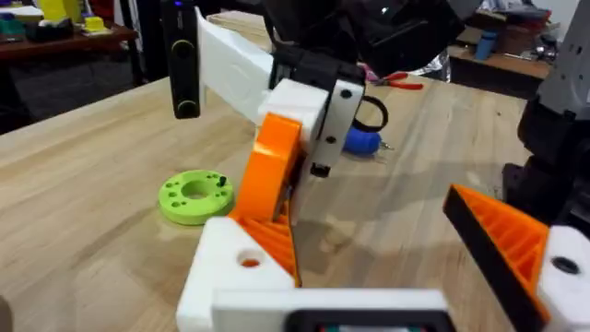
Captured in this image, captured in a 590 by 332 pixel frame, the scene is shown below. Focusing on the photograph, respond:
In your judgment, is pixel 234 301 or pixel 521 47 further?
pixel 521 47

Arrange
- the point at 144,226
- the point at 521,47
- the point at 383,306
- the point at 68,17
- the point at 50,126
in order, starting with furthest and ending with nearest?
the point at 521,47 → the point at 68,17 → the point at 50,126 → the point at 144,226 → the point at 383,306

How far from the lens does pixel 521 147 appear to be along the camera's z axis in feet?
2.03

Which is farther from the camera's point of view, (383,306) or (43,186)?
(43,186)

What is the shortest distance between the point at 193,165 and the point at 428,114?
19.53 inches

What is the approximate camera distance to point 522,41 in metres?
1.68

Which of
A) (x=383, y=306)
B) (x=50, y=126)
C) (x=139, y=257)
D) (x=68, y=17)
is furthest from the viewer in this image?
(x=68, y=17)

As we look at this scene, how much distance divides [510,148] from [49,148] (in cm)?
76.1

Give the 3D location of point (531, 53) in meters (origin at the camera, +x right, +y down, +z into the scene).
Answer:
(1.219, -0.594, 1.708)

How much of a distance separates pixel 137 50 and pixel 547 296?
2919mm

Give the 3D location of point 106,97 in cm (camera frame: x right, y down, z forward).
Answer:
(-142.9, -55.6, 258.1)

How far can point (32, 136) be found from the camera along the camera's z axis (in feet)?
1.68

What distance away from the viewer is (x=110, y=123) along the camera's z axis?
56.5cm

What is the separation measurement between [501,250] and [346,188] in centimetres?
34.7

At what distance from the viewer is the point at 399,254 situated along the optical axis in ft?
1.23

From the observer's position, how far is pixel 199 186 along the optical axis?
1.405ft

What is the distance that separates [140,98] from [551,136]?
0.66m

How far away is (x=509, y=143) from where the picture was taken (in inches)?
24.67

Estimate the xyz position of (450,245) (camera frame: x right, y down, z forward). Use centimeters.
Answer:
(18.6, 8.9, 39.4)

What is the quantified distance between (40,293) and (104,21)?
1.53m

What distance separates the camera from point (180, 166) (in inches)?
18.82

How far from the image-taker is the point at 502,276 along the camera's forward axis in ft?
0.40

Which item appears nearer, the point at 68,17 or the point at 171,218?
the point at 171,218
